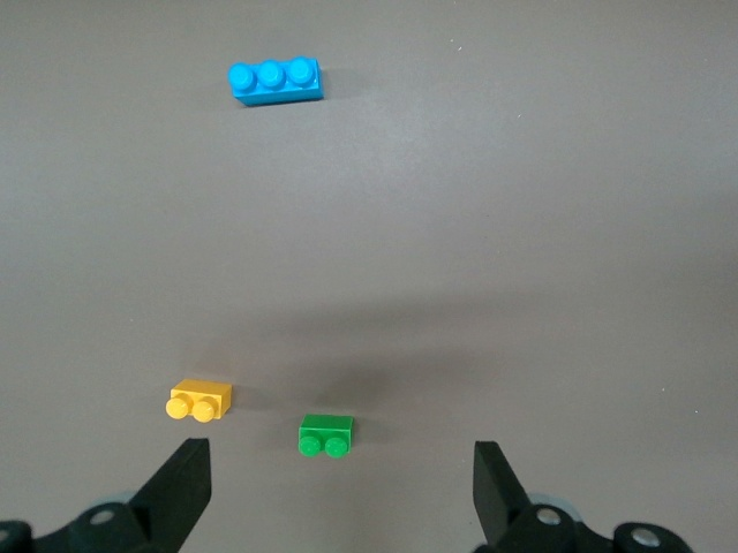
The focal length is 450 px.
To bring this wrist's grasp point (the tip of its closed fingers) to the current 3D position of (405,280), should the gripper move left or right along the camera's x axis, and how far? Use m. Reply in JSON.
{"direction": "right", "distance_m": 0.050}

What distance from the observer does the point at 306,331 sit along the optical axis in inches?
22.04

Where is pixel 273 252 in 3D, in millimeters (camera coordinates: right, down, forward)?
(-120, -35, 545)

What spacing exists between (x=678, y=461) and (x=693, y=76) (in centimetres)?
47.4

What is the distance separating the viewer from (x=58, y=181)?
537 millimetres

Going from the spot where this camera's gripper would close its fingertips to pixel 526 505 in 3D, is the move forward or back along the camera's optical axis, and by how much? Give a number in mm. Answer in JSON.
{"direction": "back", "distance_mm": 51}

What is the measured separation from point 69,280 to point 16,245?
0.249ft

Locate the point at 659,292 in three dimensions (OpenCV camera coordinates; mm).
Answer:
(350, 13, 541)

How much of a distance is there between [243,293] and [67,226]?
0.232m

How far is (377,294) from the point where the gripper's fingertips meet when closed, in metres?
0.389

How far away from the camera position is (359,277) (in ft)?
1.796

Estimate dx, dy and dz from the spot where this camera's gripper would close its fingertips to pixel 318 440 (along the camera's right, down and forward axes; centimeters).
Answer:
(-5.3, 12.7, 36.4)

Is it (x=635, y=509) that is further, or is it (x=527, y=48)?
(x=635, y=509)

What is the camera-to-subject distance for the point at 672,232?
20.85 inches

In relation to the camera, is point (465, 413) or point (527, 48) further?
point (465, 413)

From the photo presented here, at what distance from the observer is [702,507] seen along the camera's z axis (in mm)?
586

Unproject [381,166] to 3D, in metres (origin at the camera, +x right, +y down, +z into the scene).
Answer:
(0.010, -0.136, 0.526)

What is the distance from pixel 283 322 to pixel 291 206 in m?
0.143

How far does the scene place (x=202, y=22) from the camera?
0.505m

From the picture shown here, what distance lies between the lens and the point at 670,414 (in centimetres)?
56.7

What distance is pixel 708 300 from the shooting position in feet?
1.775

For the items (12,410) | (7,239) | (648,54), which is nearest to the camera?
(648,54)

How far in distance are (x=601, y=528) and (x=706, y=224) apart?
16.38 inches

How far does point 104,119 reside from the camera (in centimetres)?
52.5

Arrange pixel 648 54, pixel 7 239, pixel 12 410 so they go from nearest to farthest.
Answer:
1. pixel 648 54
2. pixel 7 239
3. pixel 12 410

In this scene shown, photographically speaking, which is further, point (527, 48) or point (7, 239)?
point (7, 239)

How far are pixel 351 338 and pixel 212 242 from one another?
206mm
